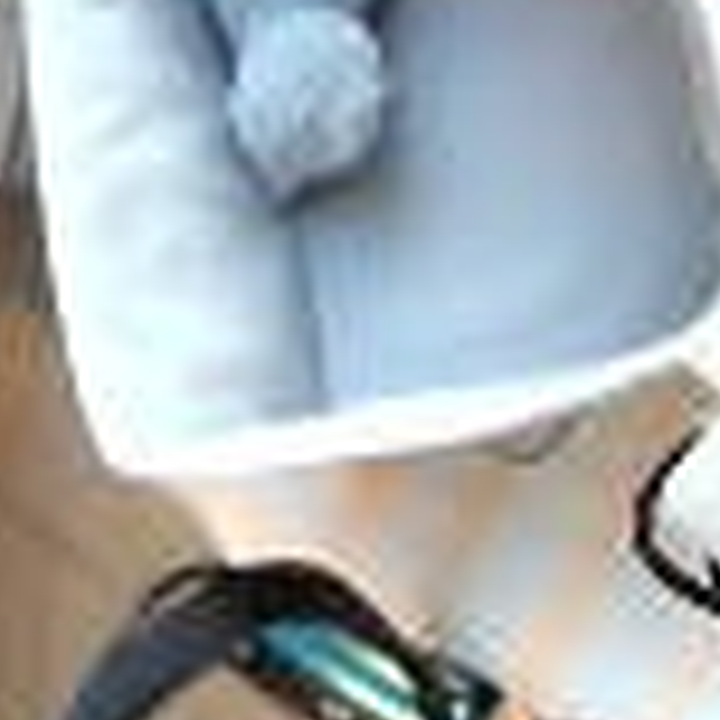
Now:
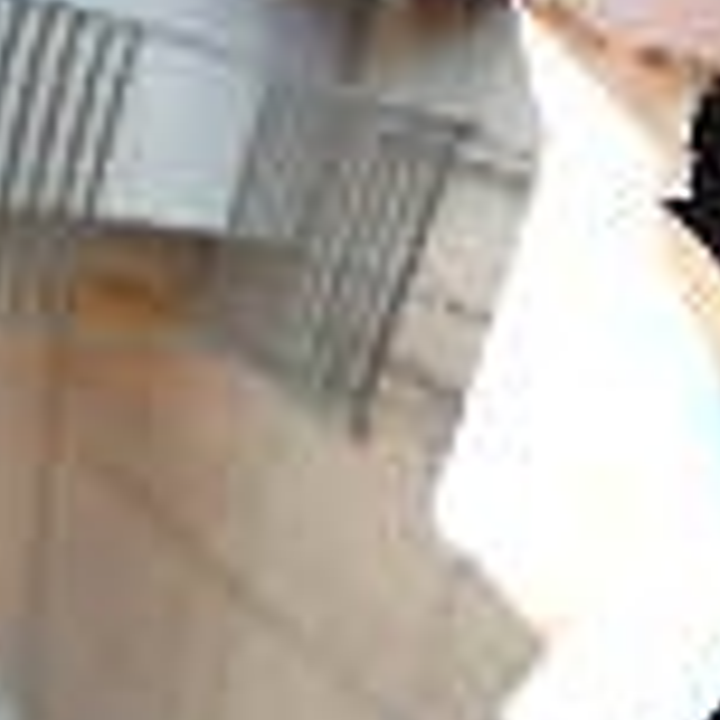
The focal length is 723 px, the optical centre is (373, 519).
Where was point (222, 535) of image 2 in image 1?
[30, 484]
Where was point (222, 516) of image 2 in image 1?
[29, 465]
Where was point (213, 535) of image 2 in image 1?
[22, 485]
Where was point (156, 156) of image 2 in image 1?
out of view
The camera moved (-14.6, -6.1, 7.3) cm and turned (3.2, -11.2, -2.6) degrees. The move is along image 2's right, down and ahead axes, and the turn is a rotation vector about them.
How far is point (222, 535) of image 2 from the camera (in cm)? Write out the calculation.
Same point in image 1: (30, 484)
Lens distortion: too large to triangulate
Depth ≈ 196.1 cm
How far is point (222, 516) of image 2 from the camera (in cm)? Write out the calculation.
Same point in image 1: (29, 465)
Lens distortion: too large to triangulate
Depth ≈ 195.2 cm
